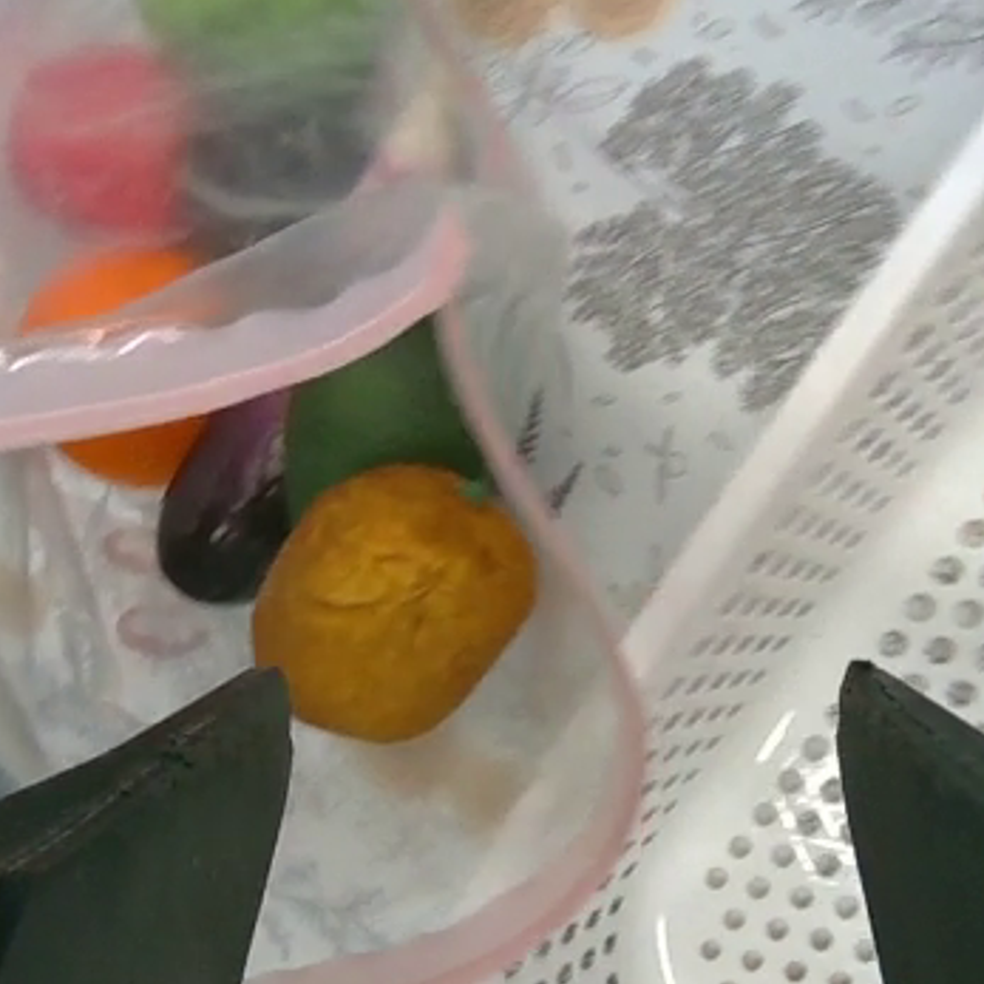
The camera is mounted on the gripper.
Which way, left or right in the camera's view, would the red ball at (x=97, y=137) move if kicked on the side turned toward the brown-orange ball at (x=392, y=594)? left
Reading the scene left to right like a line of text, which comes first, the brown-orange ball at (x=392, y=594) or the red ball at (x=97, y=137)? the red ball
If this photo were rotated 90 degrees clockwise, would the dark-green avocado at (x=372, y=406) end up below or above the orange ball at (x=117, y=287)? below
Suppose someone nudged the purple eggplant at (x=219, y=509) closer to the gripper. In the camera's view, would it shift right or left? right
If a robot asked for the leftmost of the purple eggplant at (x=219, y=509) and the dark-green avocado at (x=372, y=406) picked the purple eggplant at (x=219, y=509), did it make a mistake? no
